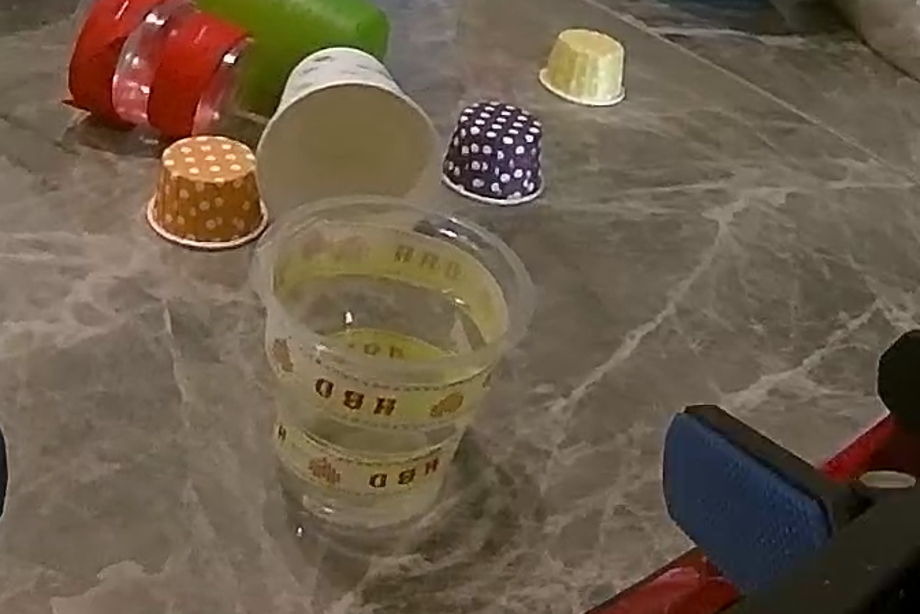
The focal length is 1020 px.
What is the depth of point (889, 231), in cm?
46.3
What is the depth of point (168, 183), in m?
0.395
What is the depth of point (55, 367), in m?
0.330
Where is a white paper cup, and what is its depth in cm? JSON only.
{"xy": [343, 133], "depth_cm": 38.5}
